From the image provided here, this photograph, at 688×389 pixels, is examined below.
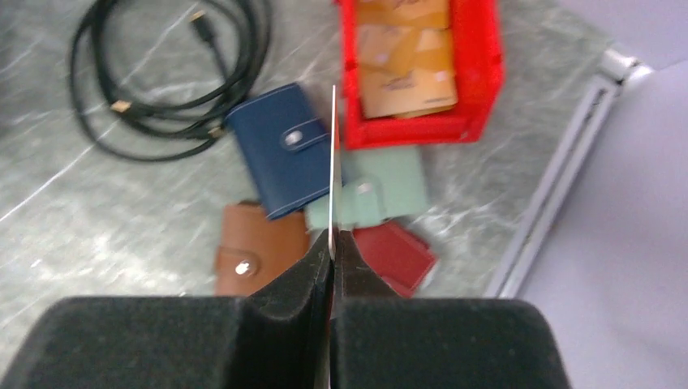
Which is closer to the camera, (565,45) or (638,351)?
(638,351)

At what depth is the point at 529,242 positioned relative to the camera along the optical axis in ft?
1.188

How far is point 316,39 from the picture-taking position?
331 mm

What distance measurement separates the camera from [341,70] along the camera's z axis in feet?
1.094

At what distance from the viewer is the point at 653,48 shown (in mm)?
346

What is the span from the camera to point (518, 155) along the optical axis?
0.350 metres

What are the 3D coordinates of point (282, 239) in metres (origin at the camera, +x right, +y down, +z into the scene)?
(-0.060, 0.041, 0.312)

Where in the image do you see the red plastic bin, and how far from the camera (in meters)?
[406, 134], 0.303 meters

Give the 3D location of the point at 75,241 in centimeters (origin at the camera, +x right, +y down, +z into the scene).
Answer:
(-24.9, 4.5, 31.6)

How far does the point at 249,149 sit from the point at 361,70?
0.124 metres

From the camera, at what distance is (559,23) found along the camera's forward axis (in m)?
0.352

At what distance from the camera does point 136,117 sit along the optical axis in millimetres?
315

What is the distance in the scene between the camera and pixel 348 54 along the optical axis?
255 millimetres

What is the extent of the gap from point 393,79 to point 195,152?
0.633 ft

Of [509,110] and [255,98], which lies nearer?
[255,98]

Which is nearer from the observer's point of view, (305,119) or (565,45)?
(305,119)

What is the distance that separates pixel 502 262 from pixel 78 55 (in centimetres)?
44.2
